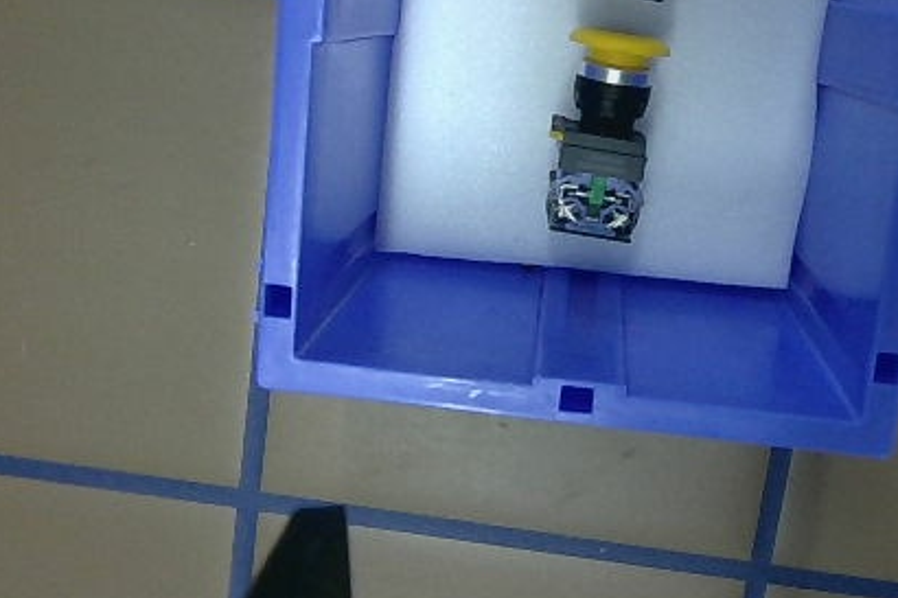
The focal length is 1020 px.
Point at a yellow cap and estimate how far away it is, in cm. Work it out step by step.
Pixel: (614, 49)
Opposite edges: (584, 45), (662, 56)
Apparent size = √((662 − 584)² + (56 − 45)²) = 79 px
Real size ≈ 2.9 cm
Distance = focal length × real size / apparent size = 1020 × 2.9 / 79 = 37.4 cm
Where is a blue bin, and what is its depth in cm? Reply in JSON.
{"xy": [798, 364], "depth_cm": 36.6}
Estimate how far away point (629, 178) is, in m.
0.386
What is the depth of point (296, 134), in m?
0.309
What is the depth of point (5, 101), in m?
0.414
